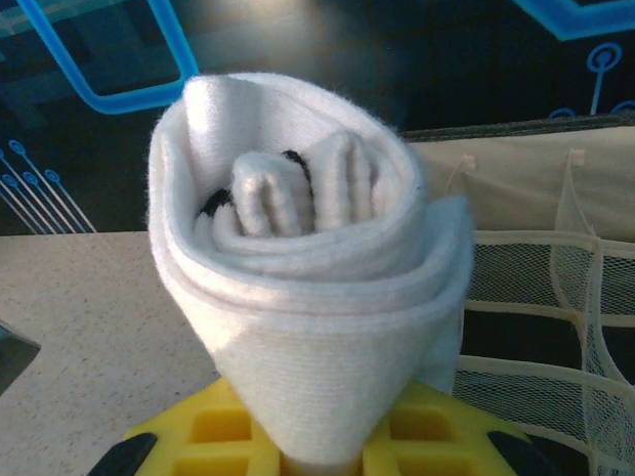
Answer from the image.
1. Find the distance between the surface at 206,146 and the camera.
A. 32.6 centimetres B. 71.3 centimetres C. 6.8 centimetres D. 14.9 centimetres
C.
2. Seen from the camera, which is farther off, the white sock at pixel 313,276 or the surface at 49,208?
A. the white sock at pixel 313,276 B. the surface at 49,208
B.
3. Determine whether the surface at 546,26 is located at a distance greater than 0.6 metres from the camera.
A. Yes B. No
B.
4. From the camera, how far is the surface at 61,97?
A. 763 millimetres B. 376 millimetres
B.
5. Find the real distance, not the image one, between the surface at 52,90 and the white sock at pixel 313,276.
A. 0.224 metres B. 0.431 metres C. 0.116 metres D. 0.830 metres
B.
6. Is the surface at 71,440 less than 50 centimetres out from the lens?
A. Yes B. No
A.
